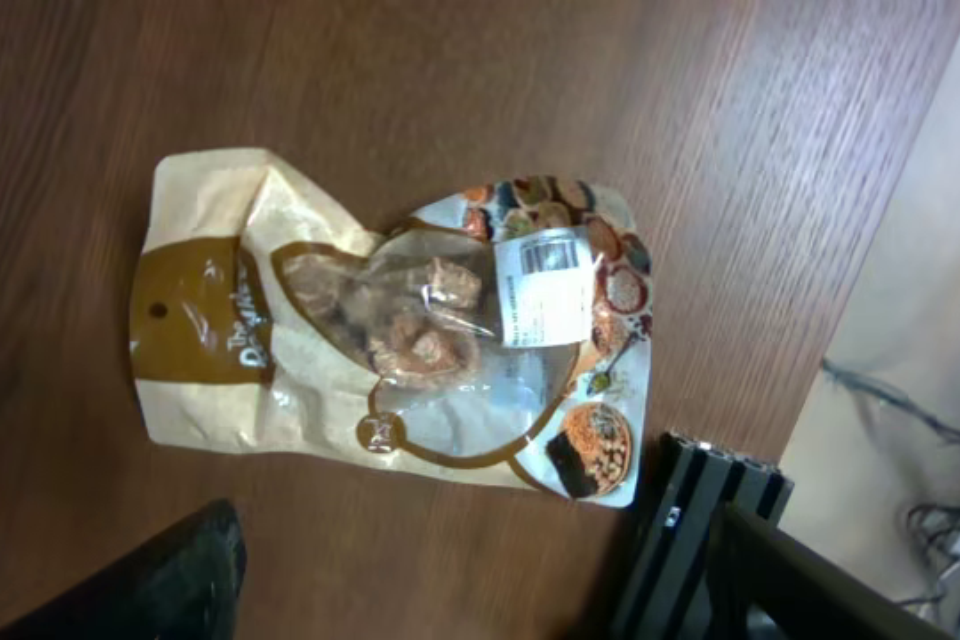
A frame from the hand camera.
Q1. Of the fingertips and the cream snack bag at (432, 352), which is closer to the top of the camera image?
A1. the cream snack bag at (432, 352)

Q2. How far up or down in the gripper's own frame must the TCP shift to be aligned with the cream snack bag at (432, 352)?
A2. down by 0.047 meters

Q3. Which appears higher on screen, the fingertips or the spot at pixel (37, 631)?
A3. the fingertips

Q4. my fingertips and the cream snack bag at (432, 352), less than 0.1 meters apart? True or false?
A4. false

